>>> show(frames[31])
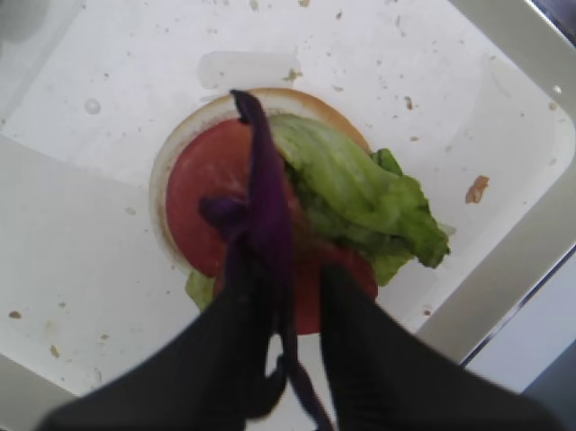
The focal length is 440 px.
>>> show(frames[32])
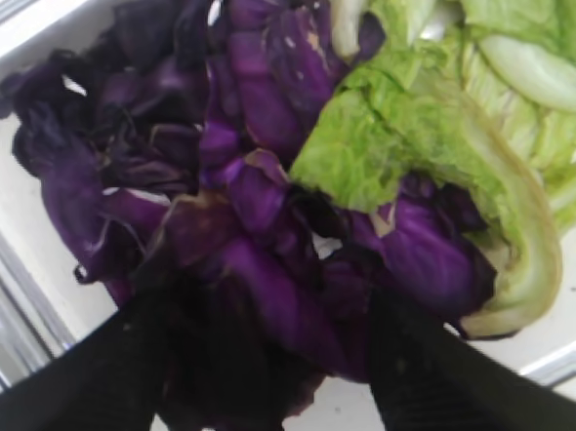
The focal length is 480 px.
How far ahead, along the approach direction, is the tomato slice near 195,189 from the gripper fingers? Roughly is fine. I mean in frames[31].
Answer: 4 cm
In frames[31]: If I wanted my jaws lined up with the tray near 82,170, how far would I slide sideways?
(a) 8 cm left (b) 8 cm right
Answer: (a) 8 cm left
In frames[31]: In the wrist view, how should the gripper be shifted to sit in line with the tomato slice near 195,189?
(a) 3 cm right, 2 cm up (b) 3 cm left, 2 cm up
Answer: (b) 3 cm left, 2 cm up
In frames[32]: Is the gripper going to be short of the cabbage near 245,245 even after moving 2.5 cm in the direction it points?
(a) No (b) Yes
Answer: (a) No
